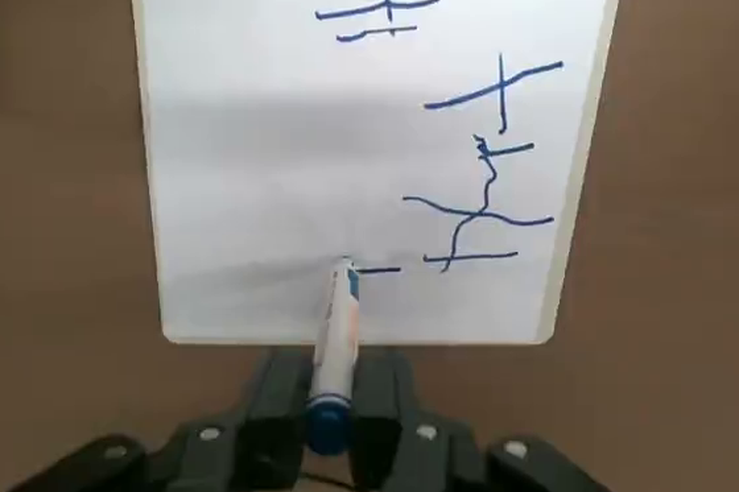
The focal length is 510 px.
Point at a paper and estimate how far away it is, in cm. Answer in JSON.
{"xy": [371, 66], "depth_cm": 24.0}
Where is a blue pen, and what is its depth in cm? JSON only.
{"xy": [335, 350], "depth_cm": 15.0}
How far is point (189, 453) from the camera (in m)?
0.094
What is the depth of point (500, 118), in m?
0.253
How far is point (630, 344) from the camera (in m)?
0.307
